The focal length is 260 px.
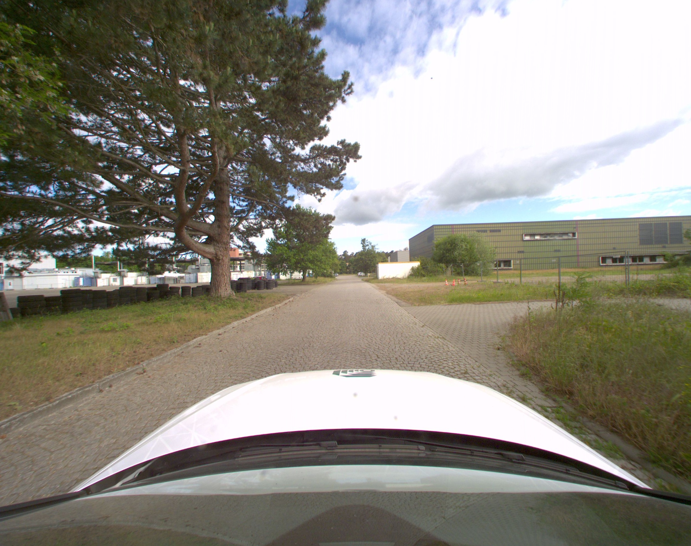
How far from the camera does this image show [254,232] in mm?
20479

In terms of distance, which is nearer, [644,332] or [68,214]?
[644,332]

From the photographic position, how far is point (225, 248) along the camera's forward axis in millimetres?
13327

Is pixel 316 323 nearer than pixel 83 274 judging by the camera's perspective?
Yes

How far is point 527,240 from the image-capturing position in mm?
51993

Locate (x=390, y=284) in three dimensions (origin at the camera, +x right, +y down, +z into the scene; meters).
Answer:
(4.38, 1.44, 28.32)

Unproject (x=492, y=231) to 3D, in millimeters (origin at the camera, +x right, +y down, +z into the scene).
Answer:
(28692, -7954, 52142)

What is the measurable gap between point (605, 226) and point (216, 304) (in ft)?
233

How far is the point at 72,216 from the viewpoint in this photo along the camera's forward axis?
28.8 feet

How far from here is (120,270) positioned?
73.5m

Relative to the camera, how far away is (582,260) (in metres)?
52.0

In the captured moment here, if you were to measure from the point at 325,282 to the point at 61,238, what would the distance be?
2997cm

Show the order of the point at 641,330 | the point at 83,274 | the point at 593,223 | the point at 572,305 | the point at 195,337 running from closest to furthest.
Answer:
the point at 641,330 → the point at 572,305 → the point at 195,337 → the point at 593,223 → the point at 83,274

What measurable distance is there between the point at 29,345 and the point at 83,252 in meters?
9.56

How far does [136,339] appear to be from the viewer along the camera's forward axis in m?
5.52

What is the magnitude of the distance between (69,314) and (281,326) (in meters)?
8.94

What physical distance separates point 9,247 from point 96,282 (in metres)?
95.8

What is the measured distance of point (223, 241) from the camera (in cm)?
1329

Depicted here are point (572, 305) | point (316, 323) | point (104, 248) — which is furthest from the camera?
point (104, 248)

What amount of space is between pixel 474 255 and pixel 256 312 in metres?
33.7

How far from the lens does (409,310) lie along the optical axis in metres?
10.0

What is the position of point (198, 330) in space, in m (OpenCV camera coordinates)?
(-4.06, 1.55, 6.91)
